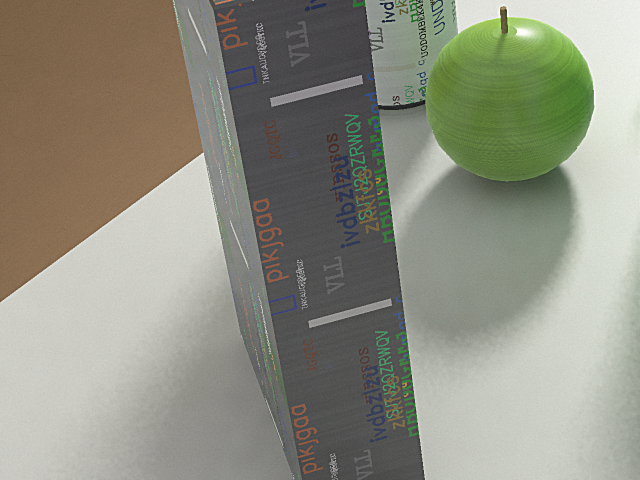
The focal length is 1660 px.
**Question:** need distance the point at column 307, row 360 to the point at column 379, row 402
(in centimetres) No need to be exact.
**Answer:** 3 centimetres

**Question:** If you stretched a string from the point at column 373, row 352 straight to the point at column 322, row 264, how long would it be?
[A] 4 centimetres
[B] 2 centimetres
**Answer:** [A]

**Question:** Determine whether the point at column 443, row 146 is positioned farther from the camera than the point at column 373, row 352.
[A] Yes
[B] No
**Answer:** [A]

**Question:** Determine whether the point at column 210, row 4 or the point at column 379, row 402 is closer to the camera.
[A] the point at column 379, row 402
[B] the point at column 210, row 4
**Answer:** [B]

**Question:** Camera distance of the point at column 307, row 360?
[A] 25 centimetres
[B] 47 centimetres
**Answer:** [B]

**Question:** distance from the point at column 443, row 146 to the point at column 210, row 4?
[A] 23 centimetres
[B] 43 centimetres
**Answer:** [A]

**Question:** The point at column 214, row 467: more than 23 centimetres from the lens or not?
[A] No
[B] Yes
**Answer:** [B]

